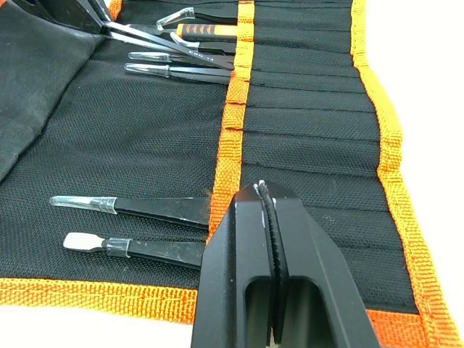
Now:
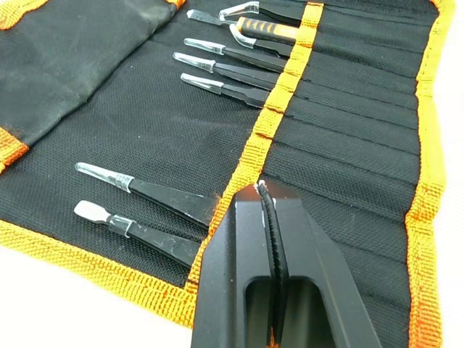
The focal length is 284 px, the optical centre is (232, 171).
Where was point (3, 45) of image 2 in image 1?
out of view
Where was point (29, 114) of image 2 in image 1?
out of view
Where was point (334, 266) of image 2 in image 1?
on the gripper
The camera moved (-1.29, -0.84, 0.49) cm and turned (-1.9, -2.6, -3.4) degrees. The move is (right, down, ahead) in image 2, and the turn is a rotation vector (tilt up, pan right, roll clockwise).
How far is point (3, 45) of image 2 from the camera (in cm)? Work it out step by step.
Match in image 1: out of view, so can't triangulate
Estimated depth ≈ 15.3 cm
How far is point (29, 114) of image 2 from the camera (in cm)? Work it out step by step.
Match in image 1: out of view, so can't triangulate
Estimated depth ≈ 13.2 cm
